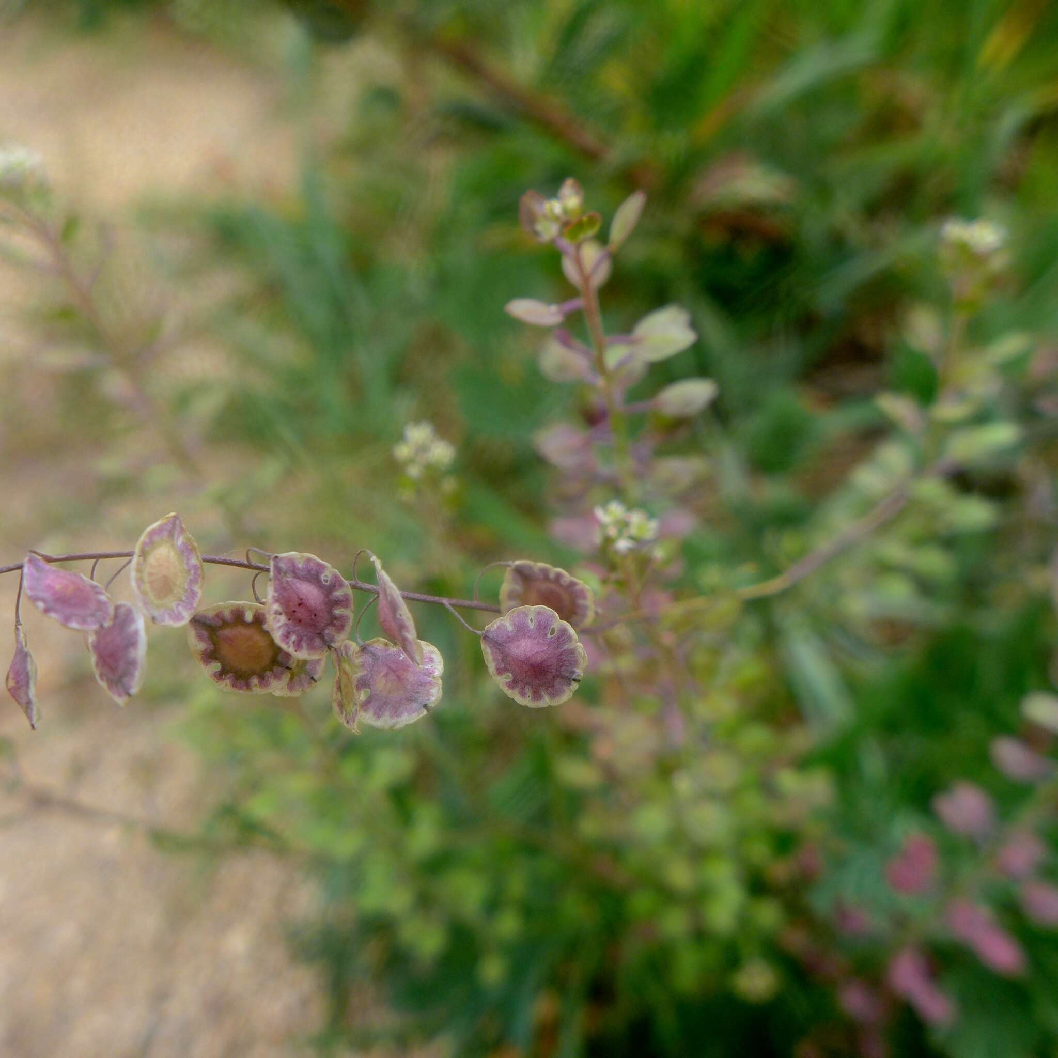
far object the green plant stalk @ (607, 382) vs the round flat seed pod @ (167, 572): the green plant stalk
